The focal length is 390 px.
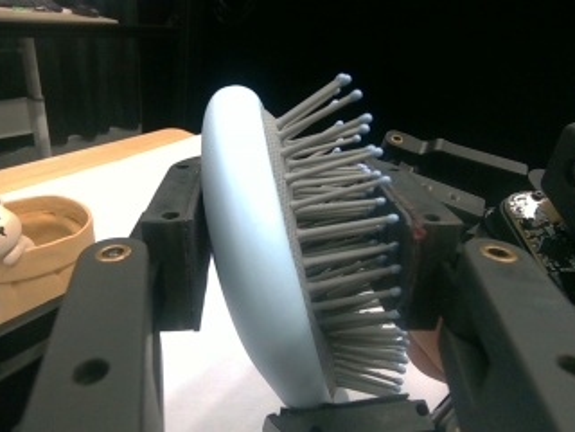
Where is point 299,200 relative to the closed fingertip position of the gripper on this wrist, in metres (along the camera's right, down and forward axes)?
(0.004, 0.000, -0.008)

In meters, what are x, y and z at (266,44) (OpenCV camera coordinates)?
(-0.076, -0.613, 1.389)

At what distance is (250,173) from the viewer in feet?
0.283

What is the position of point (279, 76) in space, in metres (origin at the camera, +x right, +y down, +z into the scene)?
(-0.031, -0.496, 1.391)

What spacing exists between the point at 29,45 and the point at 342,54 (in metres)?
1.190

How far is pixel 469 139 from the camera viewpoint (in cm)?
109.7

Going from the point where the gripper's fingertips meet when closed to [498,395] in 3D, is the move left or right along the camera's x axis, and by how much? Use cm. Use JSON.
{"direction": "right", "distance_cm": 3.3}

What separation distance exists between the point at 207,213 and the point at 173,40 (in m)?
1.514

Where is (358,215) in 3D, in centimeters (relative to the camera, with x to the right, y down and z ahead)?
(1.8, 0.0, 10.1)

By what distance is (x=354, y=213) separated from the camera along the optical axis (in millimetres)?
101

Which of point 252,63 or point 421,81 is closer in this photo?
point 421,81

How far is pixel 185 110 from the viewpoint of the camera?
1.495 m

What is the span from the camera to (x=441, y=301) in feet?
0.282

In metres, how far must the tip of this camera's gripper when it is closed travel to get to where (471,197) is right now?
0.089

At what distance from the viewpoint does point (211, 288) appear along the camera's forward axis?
329 mm

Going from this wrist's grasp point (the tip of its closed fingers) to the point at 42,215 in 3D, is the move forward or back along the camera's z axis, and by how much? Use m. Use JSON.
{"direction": "forward", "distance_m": 0.162}

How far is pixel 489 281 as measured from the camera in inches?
2.76

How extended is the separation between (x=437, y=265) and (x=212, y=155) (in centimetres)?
5.6

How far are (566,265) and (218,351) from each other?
0.215m

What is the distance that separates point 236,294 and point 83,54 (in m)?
2.407

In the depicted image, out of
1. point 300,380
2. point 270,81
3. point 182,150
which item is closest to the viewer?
point 300,380

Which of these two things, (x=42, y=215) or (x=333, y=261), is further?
(x=42, y=215)

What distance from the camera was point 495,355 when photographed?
0.204ft

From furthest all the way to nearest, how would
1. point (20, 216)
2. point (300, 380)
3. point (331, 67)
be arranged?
1. point (331, 67)
2. point (20, 216)
3. point (300, 380)

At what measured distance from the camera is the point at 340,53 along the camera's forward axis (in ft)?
4.075

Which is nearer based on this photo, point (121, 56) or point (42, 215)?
point (42, 215)
